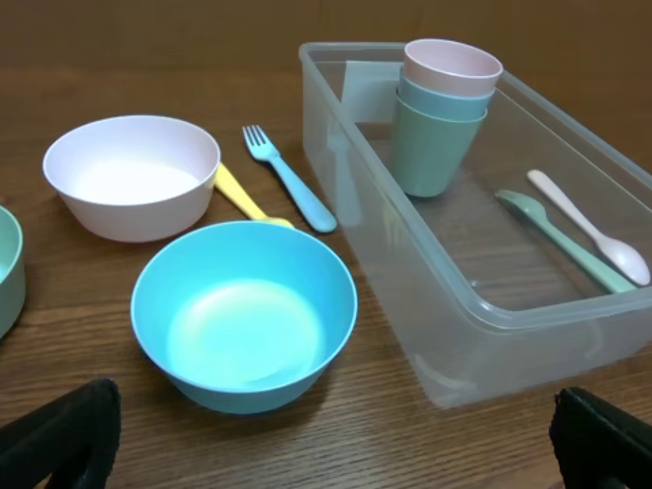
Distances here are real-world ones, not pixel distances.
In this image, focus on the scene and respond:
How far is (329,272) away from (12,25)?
482 mm

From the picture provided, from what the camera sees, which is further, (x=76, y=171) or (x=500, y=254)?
(x=500, y=254)

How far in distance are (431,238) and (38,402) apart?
219 millimetres

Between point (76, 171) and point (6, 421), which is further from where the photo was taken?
point (76, 171)

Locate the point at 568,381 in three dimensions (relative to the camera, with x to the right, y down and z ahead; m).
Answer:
(0.156, 0.088, 0.276)

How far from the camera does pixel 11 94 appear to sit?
0.466m

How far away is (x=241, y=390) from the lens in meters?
0.198

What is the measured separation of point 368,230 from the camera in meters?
0.293

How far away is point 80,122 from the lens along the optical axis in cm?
43.8

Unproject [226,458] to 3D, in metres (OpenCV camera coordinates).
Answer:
(-0.050, 0.107, 0.221)

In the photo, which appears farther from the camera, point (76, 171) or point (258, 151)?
point (258, 151)

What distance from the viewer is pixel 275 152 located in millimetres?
422

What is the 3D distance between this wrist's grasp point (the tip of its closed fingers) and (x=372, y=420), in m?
0.163

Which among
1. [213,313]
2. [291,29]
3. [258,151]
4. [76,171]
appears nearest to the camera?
[213,313]

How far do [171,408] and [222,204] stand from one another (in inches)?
7.03

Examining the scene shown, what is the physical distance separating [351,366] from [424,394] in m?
0.046

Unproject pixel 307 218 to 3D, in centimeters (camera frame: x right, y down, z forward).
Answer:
(-1.5, -2.1, 35.9)

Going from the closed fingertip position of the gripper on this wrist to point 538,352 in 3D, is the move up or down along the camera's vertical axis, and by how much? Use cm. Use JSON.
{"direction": "down", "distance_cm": 2.1}

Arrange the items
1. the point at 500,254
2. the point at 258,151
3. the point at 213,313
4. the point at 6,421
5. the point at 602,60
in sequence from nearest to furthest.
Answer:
the point at 6,421, the point at 213,313, the point at 500,254, the point at 258,151, the point at 602,60

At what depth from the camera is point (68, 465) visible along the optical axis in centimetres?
8.2

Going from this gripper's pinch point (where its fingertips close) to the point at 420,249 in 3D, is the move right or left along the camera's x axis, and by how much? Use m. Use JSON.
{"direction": "right", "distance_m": 0.043}

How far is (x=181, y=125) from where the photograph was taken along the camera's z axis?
364 millimetres

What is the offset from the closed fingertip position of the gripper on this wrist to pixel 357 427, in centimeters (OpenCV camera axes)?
(1.6, 6.6, 14.5)

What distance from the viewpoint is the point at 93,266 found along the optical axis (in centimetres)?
30.4

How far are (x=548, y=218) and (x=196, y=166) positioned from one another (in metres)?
0.294

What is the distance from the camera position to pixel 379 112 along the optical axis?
0.448 meters

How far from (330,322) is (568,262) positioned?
8.87 inches
